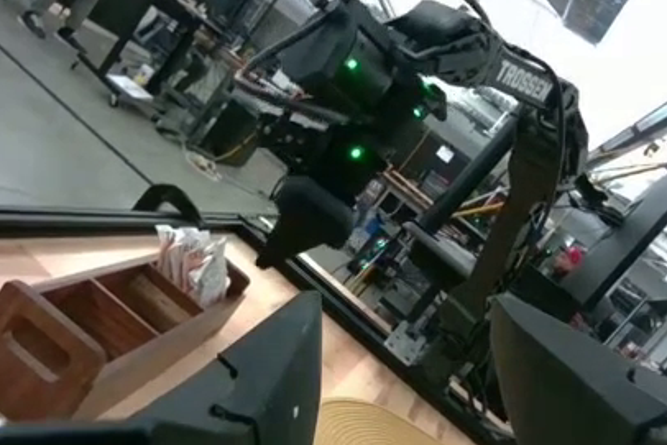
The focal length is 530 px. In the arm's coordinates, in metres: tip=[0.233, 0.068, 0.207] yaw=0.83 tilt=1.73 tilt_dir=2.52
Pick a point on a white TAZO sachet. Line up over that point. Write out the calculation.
White TAZO sachet: at (191, 255)
Where the gripper would land: below the picture
Gap right in the picture: about -0.100 m
Gap up in the picture: about 0.397 m
Picture right, in the arm's axes = (cos(yaw), sin(yaw)) = (cos(0.83), sin(0.83)) = (0.675, 0.738)
Picture up, in the arm's axes = (-sin(yaw), cos(yaw)) = (-0.738, 0.675)
Move = gap right * picture right + gap up * picture up = -0.100 * (0.675, 0.738) + 0.397 * (-0.738, 0.675) = (-0.360, 0.194) m
Target = tip + move = (0.233, 0.068) + (-0.360, 0.194) = (-0.127, 0.262) m
Length of the move = sqrt((-0.360)^2 + 0.194^2) = 0.409 m
Lined up already (within 0.02 m)? 0.409 >= 0.02, so no
